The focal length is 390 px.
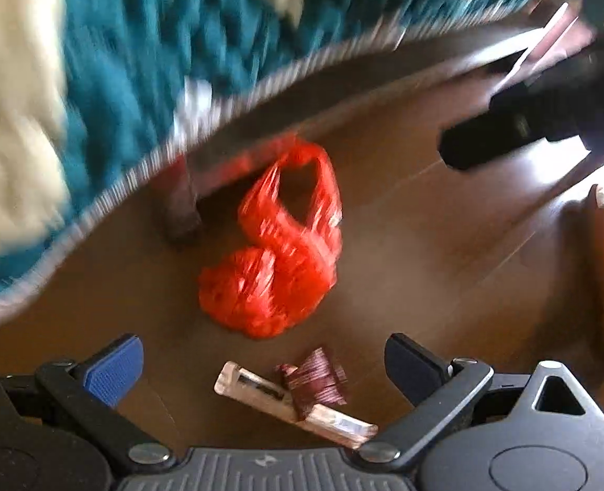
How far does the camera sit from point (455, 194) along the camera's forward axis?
438mm

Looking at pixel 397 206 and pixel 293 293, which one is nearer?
pixel 293 293

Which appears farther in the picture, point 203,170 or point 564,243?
point 564,243

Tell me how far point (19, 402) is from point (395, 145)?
1.451 feet

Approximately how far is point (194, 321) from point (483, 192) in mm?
365

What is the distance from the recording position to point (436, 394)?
0.082 meters

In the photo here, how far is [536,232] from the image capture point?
0.444 metres

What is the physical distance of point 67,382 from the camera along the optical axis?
0.077 meters

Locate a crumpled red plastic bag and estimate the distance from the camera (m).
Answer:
[279, 256], 0.357 m

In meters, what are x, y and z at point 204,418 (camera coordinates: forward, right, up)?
(0.333, -0.088, -0.162)

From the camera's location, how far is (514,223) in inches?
17.40

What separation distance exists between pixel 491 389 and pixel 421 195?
369 mm

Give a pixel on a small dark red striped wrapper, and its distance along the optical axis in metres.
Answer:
[315,377], 0.335 metres

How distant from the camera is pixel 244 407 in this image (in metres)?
0.342

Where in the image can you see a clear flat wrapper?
(247, 385)

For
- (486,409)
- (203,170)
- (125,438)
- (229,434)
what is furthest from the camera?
(229,434)

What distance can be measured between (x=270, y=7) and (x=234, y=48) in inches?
1.00

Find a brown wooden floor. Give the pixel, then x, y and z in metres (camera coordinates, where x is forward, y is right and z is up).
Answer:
(425, 230), at (0.419, 0.137, 0.016)

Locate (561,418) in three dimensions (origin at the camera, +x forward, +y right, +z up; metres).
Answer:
(0.062, 0.055, -0.035)

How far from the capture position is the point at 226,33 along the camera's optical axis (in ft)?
0.470

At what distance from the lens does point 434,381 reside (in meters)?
0.100

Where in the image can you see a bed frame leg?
(182, 204)
